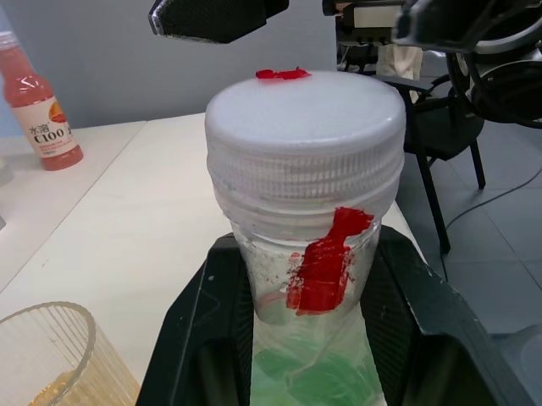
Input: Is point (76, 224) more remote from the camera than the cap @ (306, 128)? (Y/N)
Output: Y
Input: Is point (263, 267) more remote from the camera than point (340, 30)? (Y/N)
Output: N
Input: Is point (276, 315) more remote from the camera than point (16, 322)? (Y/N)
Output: N
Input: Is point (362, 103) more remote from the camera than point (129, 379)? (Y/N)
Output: N
